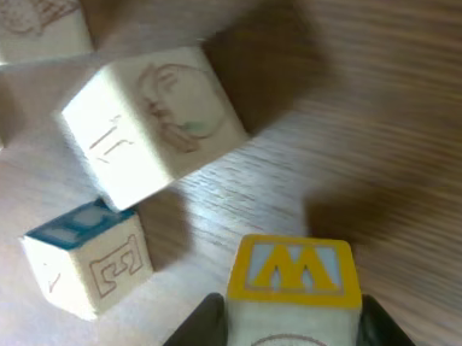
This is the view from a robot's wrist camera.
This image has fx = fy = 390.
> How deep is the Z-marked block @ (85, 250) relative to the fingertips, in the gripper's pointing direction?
Roughly 3.9 centimetres
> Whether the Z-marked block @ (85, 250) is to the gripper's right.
No
